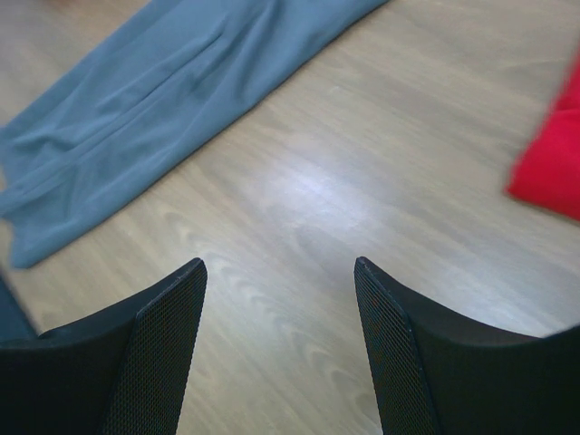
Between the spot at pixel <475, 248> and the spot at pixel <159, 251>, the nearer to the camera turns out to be the spot at pixel <475, 248>.
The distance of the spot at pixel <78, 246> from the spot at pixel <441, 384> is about 408mm.
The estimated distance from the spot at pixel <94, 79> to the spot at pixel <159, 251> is 240mm.
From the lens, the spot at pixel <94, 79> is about 422mm away.
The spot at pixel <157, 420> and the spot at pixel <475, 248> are 230mm apart.
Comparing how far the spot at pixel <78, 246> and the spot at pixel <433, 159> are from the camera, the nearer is the spot at pixel <433, 159>.
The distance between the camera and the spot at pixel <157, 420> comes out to 97mm.
